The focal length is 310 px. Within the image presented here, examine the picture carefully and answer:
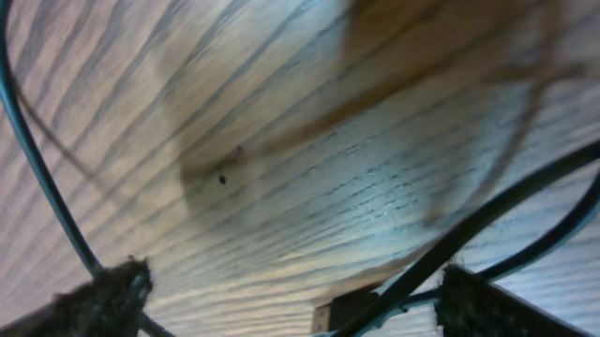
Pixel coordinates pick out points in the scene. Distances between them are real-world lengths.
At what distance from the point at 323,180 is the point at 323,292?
0.06 meters

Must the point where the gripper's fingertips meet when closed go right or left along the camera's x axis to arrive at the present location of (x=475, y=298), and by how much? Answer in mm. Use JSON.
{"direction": "right", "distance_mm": 45}

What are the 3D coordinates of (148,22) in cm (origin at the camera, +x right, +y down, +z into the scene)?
(-4.1, -4.0, 8.3)

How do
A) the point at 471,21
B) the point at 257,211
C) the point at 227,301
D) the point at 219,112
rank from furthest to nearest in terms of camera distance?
the point at 227,301
the point at 257,211
the point at 219,112
the point at 471,21

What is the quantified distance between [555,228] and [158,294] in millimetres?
182

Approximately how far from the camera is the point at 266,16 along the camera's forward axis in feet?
0.25

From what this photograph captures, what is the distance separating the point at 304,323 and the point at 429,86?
13.1cm

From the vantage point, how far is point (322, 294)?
13.8 cm

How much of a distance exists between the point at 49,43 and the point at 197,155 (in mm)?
55

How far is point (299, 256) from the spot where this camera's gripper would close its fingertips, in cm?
3.1

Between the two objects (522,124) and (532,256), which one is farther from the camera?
(532,256)

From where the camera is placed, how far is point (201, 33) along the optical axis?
82mm

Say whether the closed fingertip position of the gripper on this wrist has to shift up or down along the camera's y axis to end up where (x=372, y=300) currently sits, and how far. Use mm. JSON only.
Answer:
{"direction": "down", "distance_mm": 21}

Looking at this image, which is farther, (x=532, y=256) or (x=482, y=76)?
(x=532, y=256)

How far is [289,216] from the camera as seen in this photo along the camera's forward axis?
4.50 inches

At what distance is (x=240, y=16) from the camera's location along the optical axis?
77 mm

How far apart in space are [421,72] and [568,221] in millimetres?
67

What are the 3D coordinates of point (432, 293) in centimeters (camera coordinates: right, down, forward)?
(5.3, 5.0, 11.9)

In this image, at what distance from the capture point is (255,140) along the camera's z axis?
0.10 m

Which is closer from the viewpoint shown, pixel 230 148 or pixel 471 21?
pixel 471 21

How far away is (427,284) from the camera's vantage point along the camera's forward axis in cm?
12.0

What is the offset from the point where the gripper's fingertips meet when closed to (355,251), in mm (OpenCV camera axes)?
(23, -2, 23)

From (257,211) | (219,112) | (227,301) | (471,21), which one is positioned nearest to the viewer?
(471,21)

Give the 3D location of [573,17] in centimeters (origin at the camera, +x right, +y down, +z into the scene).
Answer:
(5.9, -3.2, 6.4)

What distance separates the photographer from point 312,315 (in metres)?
0.15

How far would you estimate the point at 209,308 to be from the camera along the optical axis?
16.6 cm

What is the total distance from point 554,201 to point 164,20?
0.404ft
